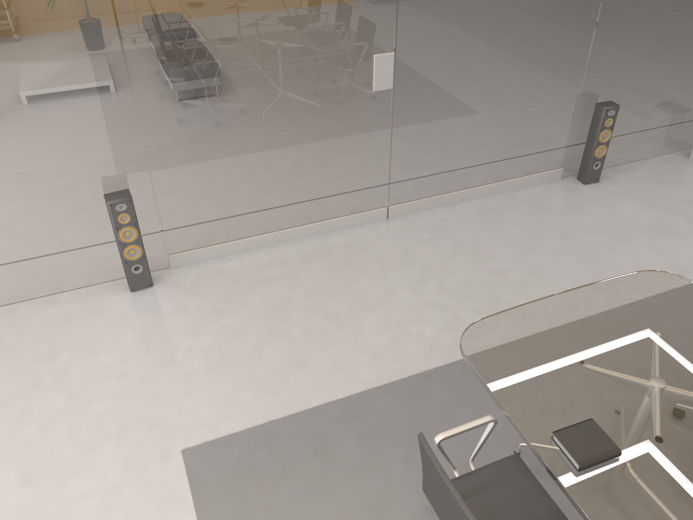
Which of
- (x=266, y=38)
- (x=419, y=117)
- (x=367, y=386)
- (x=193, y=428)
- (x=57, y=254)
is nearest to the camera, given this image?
(x=193, y=428)

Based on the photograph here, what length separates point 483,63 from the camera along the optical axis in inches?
171

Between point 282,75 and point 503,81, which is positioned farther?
point 503,81

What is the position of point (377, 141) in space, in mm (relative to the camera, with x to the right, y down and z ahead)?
(224, -859, 4368)

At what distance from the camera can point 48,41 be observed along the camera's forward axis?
321 cm

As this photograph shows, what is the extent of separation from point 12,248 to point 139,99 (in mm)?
1249

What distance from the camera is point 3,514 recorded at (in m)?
2.76

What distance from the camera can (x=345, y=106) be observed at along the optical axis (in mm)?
4110

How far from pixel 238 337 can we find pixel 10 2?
2169 millimetres

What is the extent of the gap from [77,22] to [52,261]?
5.04 feet

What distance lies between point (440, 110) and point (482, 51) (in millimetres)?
497

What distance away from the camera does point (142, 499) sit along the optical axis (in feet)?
9.25

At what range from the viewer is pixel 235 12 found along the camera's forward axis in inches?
138

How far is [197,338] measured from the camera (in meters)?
3.69

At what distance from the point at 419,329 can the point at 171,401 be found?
153 centimetres

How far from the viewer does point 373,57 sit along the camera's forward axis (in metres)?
3.99

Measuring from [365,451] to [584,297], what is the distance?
51.8 inches

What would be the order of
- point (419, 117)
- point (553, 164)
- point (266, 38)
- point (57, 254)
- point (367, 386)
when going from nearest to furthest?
point (367, 386)
point (266, 38)
point (57, 254)
point (419, 117)
point (553, 164)

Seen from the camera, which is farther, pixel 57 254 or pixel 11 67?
pixel 57 254

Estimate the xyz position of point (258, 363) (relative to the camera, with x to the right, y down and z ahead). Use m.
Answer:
(-0.52, 0.61, 3.53)

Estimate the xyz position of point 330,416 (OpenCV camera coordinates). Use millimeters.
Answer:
(-85, 836, 3203)

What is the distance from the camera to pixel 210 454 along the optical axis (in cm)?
301

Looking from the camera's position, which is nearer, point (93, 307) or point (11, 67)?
point (11, 67)
